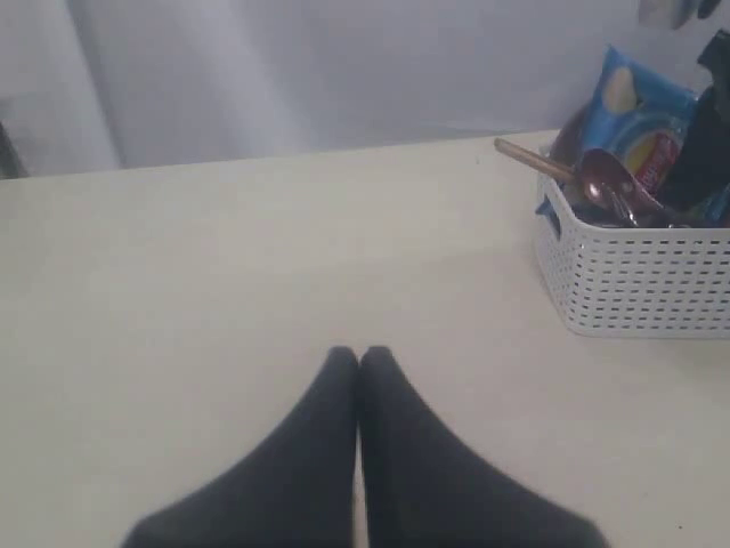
Quick one: the spot at pixel [50, 327] or the spot at pixel [236, 77], which is farther out from the camera?

spot at pixel [236, 77]

How far away from the viewer does the spot at pixel [41, 492] sit? Report lengths in mm. Leave out the unit.

317

For this image, determine the depth of the spot at pixel [525, 450]. Report lengths in mm. Leave out the unit.

321

Can you measure the spot at pixel [41, 492] to the spot at pixel [236, 77]? Report lengths in mm. Leave out the unit.

517

